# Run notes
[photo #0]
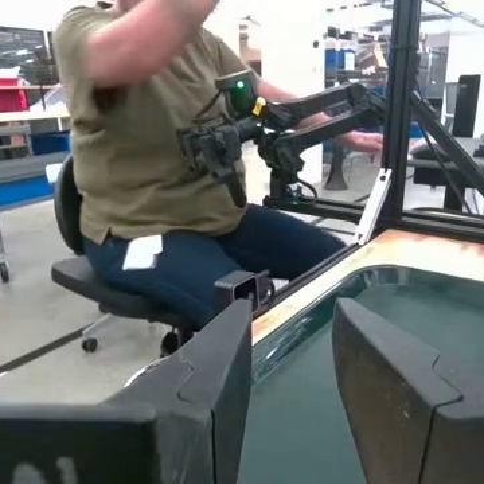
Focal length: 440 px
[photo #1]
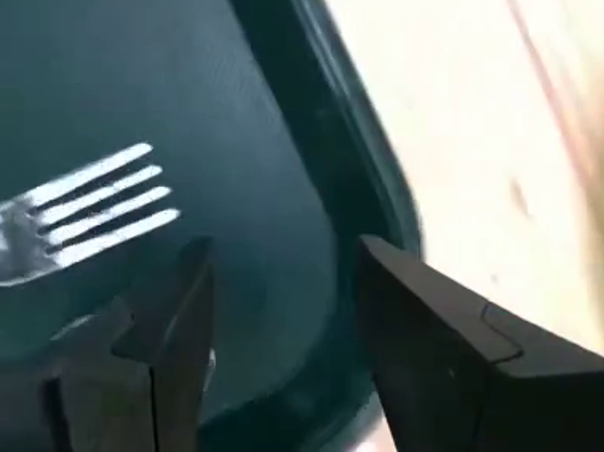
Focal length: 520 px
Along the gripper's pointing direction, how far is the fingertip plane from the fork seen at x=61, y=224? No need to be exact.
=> Roughly 2 inches.
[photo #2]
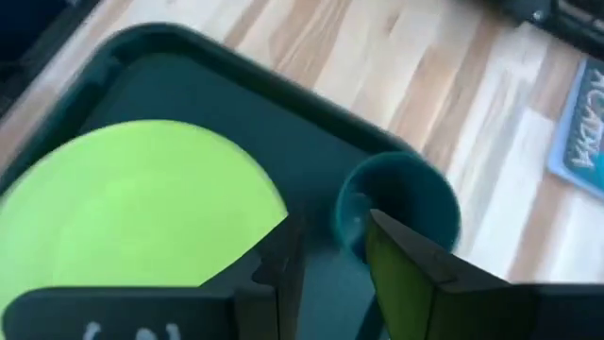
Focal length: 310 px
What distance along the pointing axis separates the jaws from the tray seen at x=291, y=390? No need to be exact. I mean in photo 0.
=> Roughly 9 inches.
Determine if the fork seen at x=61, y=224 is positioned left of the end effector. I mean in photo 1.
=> Yes.
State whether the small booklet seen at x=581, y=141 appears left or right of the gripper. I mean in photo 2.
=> Right.
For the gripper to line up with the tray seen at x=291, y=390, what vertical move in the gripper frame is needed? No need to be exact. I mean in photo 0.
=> 8 inches down.
